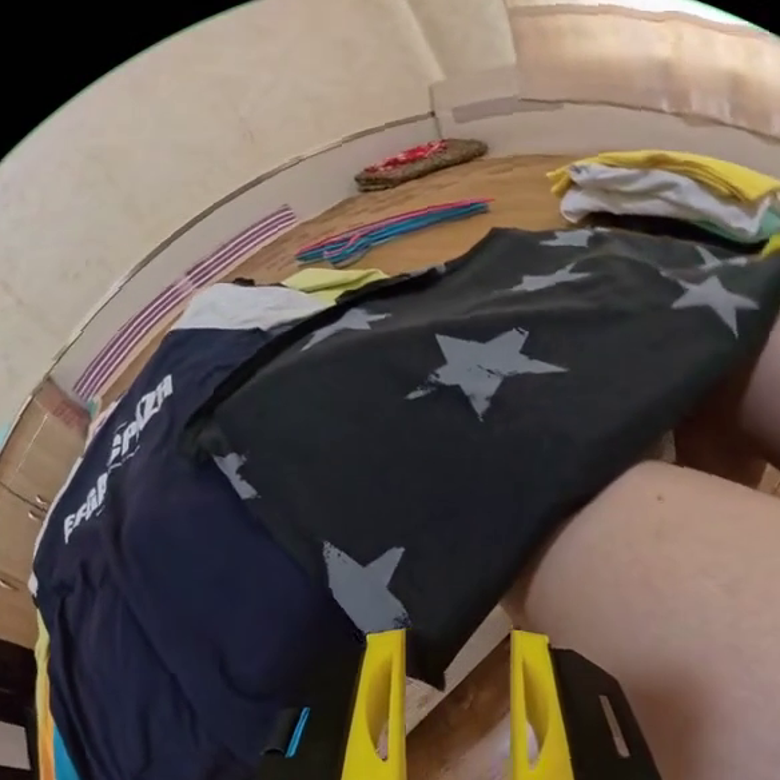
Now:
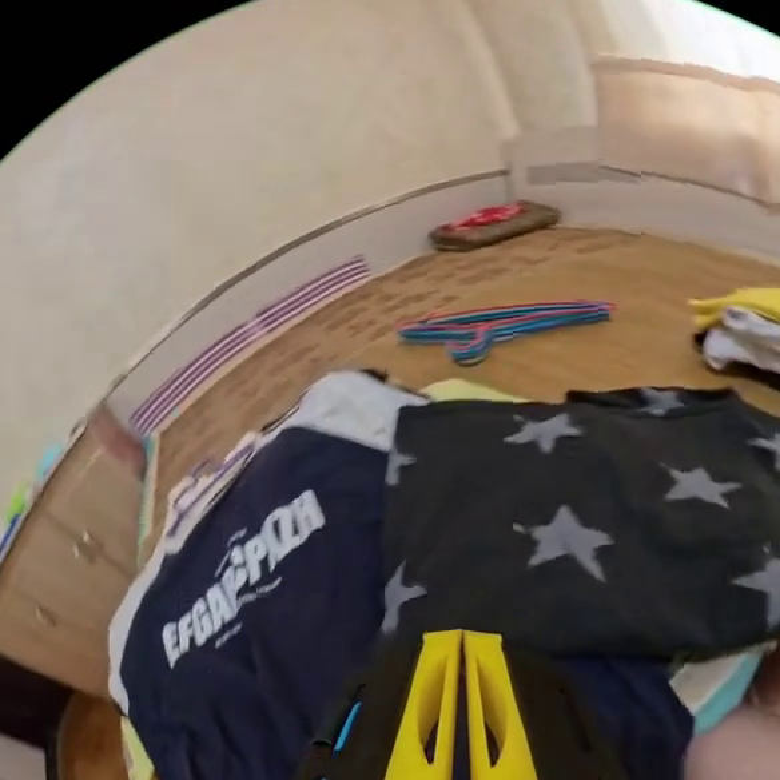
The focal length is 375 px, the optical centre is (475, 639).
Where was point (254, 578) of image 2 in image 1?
[123, 452]
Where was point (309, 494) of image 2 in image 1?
[168, 377]
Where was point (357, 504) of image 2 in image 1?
[198, 370]
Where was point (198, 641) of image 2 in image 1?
[85, 519]
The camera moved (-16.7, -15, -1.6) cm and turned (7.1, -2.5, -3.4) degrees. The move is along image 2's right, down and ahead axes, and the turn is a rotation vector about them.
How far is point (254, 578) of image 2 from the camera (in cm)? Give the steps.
In image 1: (123, 452)
Lens distortion: too large to triangulate
Depth by eye: about 36.5 cm
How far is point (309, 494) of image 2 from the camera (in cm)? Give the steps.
In image 1: (168, 377)
Lens distortion: too large to triangulate
Depth by eye: about 37.4 cm
